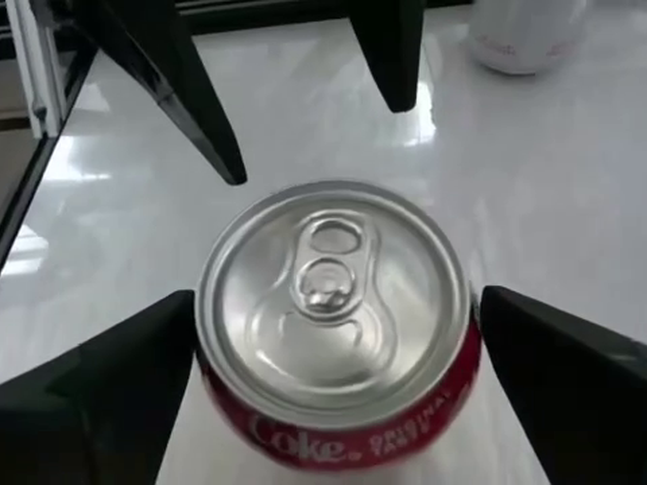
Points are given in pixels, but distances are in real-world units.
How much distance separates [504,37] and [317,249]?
0.24m

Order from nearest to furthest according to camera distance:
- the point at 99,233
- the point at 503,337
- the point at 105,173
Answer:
1. the point at 503,337
2. the point at 99,233
3. the point at 105,173

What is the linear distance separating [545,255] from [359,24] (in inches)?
5.82

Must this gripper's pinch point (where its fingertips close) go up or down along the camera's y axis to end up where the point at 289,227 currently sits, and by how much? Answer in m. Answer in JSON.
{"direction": "up", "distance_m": 0.022}

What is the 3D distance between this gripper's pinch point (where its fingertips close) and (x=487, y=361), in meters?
0.12

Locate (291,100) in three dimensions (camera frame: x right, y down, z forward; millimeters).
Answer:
(-23, -102, 317)

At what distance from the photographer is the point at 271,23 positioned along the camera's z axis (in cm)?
36.8

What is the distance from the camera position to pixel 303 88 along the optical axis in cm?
32.3

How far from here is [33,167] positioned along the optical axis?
307mm

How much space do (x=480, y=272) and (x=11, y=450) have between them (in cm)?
21.7

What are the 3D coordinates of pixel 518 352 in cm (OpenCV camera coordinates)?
(4.0, 2.3, 9.4)

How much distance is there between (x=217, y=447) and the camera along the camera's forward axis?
0.19m

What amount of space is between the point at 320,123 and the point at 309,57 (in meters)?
0.07

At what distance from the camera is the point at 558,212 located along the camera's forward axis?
0.25 meters

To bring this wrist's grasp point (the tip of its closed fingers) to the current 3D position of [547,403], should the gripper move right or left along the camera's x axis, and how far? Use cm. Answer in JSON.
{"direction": "right", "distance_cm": 3.9}

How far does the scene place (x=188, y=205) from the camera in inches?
10.74

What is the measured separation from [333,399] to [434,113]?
24.9 cm

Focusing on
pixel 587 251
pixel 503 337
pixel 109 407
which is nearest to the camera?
pixel 109 407

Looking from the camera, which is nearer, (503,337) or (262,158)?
(503,337)

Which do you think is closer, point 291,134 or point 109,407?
point 109,407

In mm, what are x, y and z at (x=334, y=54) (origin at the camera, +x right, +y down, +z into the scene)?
(8, -145, 340)

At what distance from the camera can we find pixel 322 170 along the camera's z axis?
0.28 metres

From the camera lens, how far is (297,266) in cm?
9.8

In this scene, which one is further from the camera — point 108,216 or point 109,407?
point 108,216

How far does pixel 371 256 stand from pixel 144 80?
0.09 meters

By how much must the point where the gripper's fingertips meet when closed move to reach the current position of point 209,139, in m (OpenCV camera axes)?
(-0.037, -0.049, 0.018)

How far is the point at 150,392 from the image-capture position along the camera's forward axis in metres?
0.08
